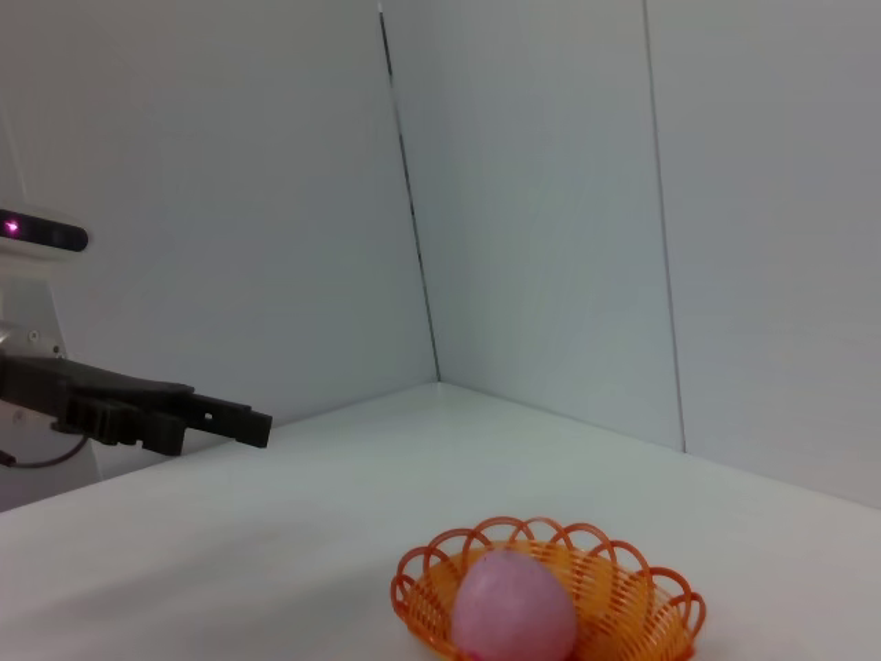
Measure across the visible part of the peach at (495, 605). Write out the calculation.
Real size ≈ 6.0 cm
Opposite edges: (453, 605), (573, 605)
Size in the image = 573 − 453 = 120 px
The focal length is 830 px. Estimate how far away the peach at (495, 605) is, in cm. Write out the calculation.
Distance from the camera = focal length × real size ÷ size in the image = 830 × 6.0 ÷ 120 = 41.5 cm
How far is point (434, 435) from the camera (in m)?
0.822
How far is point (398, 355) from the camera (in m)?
0.991
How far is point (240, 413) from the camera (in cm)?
43.5
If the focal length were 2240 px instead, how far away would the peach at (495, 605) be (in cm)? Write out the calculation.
Distance from the camera = focal length × real size ÷ size in the image = 2240 × 6.0 ÷ 120 = 112.0 cm
